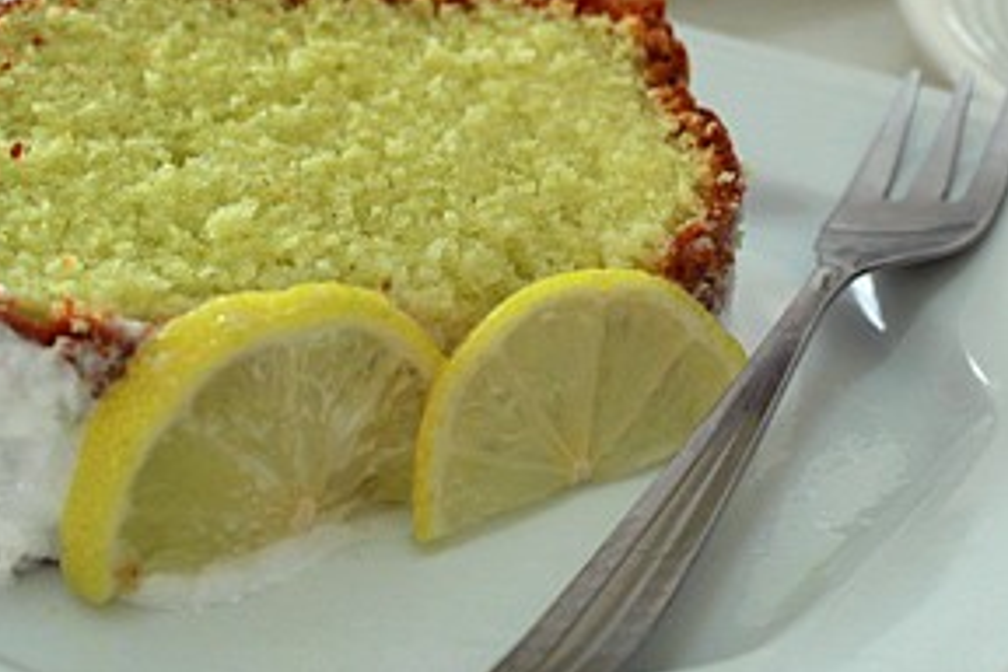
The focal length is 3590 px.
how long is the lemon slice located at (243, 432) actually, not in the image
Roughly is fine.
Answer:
Roughly 2 in at its longest.
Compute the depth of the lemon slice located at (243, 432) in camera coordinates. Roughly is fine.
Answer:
Somewhere near 19 in.
